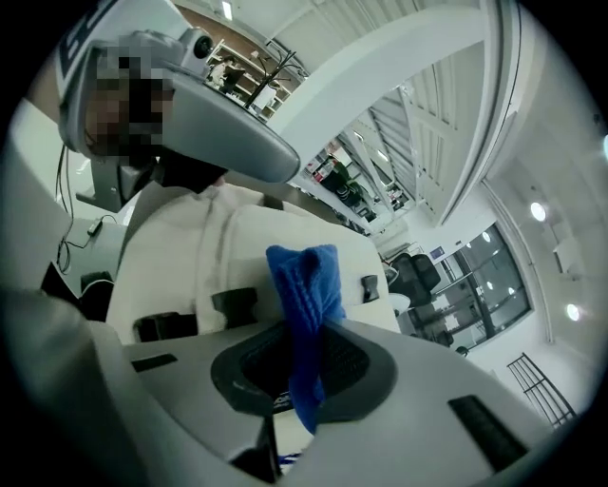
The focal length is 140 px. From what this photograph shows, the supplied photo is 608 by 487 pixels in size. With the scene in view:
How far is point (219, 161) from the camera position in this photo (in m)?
0.060

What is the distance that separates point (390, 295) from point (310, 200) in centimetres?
76.9

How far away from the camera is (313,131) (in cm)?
52.9

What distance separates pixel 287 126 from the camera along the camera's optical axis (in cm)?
47.5

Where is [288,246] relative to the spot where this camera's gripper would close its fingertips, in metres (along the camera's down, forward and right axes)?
(-0.051, 0.030, -0.012)

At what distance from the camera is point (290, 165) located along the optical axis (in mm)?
77

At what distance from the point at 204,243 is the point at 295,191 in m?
0.542

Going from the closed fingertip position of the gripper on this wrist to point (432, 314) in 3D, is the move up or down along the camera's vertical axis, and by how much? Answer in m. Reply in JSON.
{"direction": "down", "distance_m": 2.363}

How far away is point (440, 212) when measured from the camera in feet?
9.394

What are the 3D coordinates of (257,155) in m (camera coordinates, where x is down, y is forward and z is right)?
(-0.046, 0.064, -0.026)

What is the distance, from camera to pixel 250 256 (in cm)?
11.2

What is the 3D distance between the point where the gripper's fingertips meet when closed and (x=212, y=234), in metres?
0.100

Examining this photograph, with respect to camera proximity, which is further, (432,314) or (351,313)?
(432,314)

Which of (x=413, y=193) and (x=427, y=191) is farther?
(x=427, y=191)

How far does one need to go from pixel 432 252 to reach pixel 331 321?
5.585 m

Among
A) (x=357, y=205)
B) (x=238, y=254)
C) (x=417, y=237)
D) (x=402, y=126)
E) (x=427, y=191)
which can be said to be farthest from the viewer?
(x=417, y=237)

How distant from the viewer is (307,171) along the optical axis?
2.922ft

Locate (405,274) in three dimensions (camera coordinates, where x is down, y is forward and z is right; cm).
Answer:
(27.5, 115.4, 89.2)

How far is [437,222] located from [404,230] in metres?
1.176

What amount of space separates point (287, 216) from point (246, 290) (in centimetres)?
9.2

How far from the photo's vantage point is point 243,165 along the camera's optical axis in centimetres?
6.5

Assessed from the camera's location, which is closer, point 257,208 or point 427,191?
point 257,208

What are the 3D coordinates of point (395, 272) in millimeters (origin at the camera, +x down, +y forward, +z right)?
(235, 1080, 734)

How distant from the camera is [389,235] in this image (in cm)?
469.9

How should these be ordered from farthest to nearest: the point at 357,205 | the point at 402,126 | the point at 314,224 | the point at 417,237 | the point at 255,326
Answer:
the point at 417,237
the point at 357,205
the point at 402,126
the point at 314,224
the point at 255,326

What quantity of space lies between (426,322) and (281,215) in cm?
617.2

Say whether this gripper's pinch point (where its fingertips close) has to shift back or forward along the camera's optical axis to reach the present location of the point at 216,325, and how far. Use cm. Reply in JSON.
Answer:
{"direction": "back", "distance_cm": 2.7}
